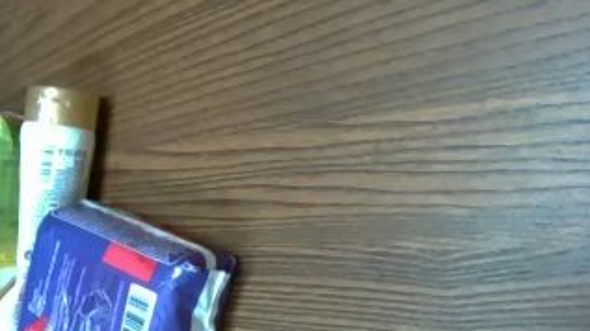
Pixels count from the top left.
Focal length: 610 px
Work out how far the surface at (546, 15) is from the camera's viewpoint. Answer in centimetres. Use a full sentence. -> The distance from the camera to the surface at (546, 15) is 28.8 centimetres.
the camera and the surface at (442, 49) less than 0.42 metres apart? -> Yes
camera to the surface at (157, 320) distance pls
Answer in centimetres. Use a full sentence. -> The surface at (157, 320) sits 32.1 centimetres from the camera.
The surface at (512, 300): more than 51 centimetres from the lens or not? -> No
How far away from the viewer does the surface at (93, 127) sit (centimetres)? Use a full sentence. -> Looking through the camera, the surface at (93, 127) is about 41.4 centimetres away.
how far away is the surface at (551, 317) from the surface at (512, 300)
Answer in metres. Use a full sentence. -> As the crow flies, the surface at (512, 300) to the surface at (551, 317) is 0.018 metres.
